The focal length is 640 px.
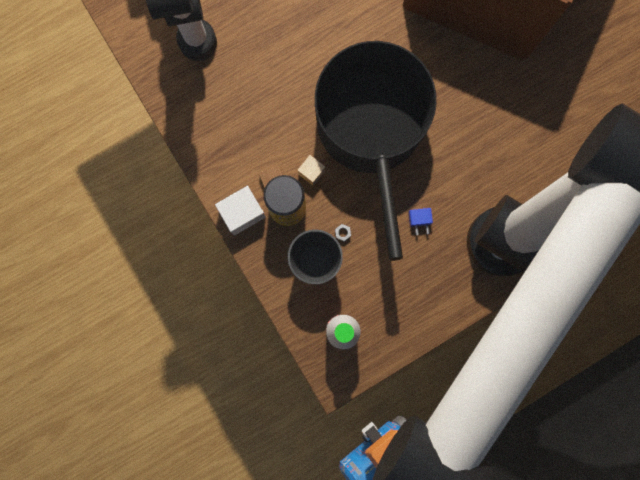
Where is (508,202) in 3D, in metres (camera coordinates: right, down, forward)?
(0.295, -0.059, 0.997)

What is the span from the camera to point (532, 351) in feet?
2.19

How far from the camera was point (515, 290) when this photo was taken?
696mm

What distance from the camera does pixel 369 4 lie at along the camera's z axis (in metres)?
1.18

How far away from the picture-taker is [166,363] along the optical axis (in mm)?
1693

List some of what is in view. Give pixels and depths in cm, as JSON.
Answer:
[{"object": "bottle", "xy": [343, 331], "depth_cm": 97.7}, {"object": "cup", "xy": [315, 256], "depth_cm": 111.9}]

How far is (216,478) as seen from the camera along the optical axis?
1.66 metres

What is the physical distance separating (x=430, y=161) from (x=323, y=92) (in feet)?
0.75

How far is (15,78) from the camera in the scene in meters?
1.79

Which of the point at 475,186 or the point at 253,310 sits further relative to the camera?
the point at 253,310

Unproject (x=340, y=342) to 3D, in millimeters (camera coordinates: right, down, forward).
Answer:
(32, 160, 996)

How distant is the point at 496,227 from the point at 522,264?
7.4cm

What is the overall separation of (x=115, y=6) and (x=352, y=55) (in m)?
0.46

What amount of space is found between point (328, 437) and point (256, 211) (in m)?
0.82

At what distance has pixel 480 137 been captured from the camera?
114.8 cm

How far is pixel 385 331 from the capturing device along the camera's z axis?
1.11 m

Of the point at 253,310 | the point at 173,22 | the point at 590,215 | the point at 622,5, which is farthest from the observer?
the point at 253,310

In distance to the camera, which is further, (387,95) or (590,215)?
(387,95)
